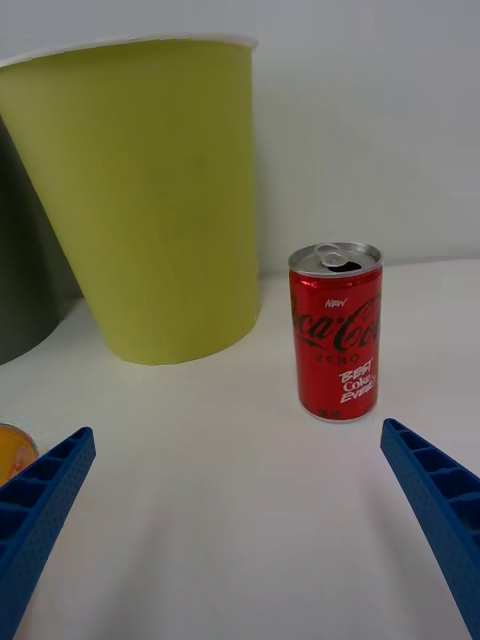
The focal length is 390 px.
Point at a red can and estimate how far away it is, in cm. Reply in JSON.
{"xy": [336, 332], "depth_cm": 21.7}
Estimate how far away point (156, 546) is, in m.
0.20
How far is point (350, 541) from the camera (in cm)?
18.4
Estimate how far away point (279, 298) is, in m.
0.43
